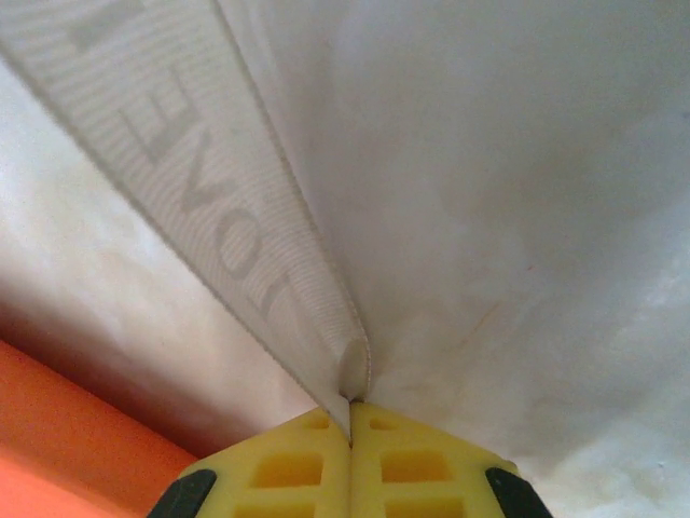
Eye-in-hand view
> Depth check: which is nearer the camera, pixel column 92, row 446 or pixel column 395, row 204?
[A] pixel column 92, row 446
[B] pixel column 395, row 204
B
> The ribbon at column 216, row 216 and pixel column 371, row 245: distance?
[A] 1.7 inches
[B] 0.9 inches
B
> distance pixel column 92, row 446 and pixel column 35, row 397
0.7 inches
> Pixel column 35, row 397 farther than pixel column 371, row 245 by?
[A] 4.9 inches
[B] 9.9 inches
[C] 2.4 inches
[D] 1.2 inches
D
> Relative to the camera, is pixel column 652, row 124 farther off than pixel column 313, row 334?
[A] Yes
[B] No
B
> Quick check: how far is pixel column 652, row 124 from pixel column 313, row 334?
[A] 1.2 inches
[B] 7.0 inches
[C] 3.9 inches
[D] 2.1 inches
D
> How far is the ribbon at column 216, row 216 from where the picture was taken?
[A] 4.0 inches
[B] 2.2 inches
B
> Please determine how far apart pixel column 122, row 37 and pixel column 395, row 204 are.
[A] 0.2 inches
[B] 0.8 inches
[C] 1.5 inches
[D] 0.4 inches
C
